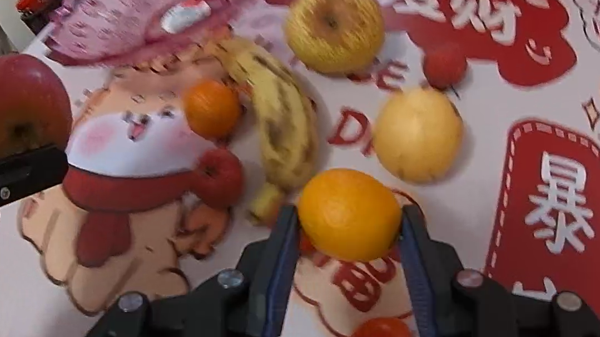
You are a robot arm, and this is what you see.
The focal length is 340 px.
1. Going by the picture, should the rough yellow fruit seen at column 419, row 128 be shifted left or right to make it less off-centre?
left
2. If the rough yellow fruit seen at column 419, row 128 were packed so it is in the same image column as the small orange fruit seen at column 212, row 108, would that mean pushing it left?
yes
